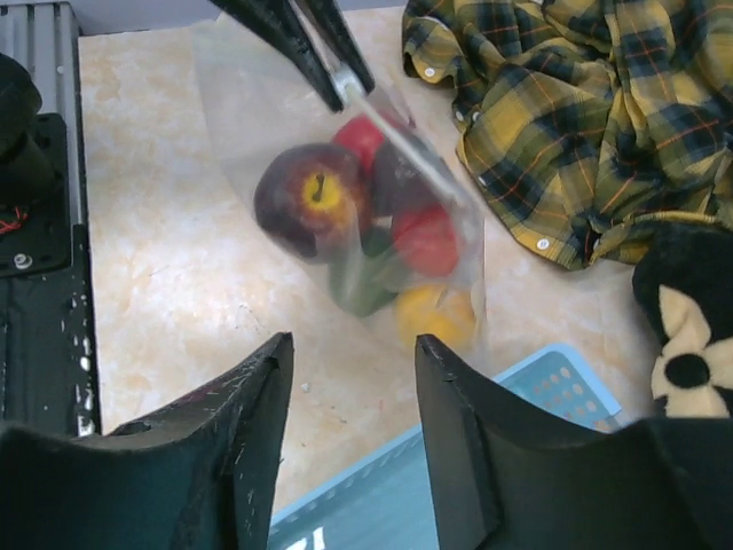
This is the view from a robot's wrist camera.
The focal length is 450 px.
[request] Estimate depth: point (575,56). I need it in millimetres.
[reply] around 565mm
[request] Point (575,56) from point (165,290), distance? I need it in millimetres.
[reply] around 560mm
[request] How far is point (201,189) from me, looking through this camera? I need it in millimetres.
[reply] around 473mm
[request] At what distance from the camera does point (73,264) appear? I need it in millimetres.
[reply] around 416mm
